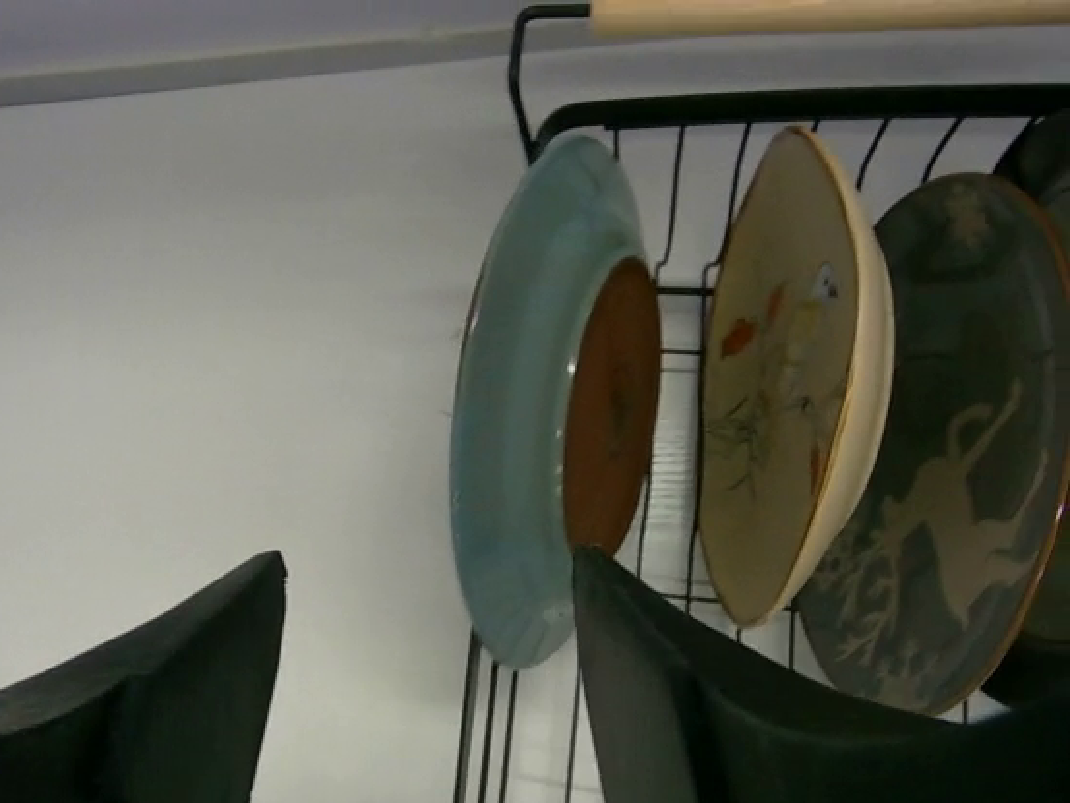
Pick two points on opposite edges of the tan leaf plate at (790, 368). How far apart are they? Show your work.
Physical span ~ 16.8 cm
Edges: (790, 602), (804, 126)
Span in pixels = sqrt((804 - 790)**2 + (602 - 126)**2) = 476 px
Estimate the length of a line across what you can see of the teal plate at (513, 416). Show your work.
Physical span ~ 20.0 cm
Edges: (522, 668), (588, 138)
Span in pixels = sqrt((588 - 522)**2 + (668 - 138)**2) = 534 px
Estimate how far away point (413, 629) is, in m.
0.426
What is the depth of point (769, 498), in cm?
32.3
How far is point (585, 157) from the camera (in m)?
0.282
